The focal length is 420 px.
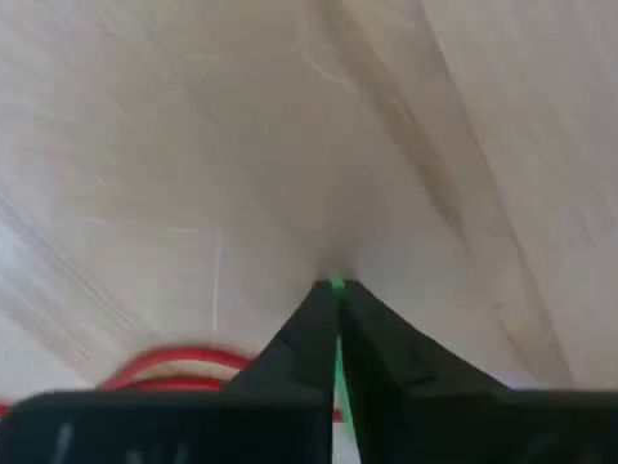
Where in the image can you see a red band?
[168,367]

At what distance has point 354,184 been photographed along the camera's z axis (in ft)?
0.298

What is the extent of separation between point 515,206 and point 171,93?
79mm

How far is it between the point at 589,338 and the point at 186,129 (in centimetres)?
12.3

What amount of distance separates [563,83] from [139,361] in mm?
118

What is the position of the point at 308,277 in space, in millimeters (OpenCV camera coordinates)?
(0, 11, 101)

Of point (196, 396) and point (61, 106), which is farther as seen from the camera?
point (61, 106)

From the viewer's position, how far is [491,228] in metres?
0.100

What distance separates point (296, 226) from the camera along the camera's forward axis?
0.094 m

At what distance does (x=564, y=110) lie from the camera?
0.088 meters

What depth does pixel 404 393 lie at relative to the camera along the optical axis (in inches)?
2.42

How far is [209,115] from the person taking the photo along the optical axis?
0.265ft

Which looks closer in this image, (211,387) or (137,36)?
(137,36)

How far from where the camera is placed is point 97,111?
0.078m

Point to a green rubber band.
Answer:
(337,282)

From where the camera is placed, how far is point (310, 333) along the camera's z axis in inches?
2.85

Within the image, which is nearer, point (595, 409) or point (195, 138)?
point (595, 409)

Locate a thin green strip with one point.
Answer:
(343, 391)

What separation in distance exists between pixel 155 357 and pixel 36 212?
46 millimetres

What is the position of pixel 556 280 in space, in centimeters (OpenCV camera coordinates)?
(6.4, 1.3, 10.9)
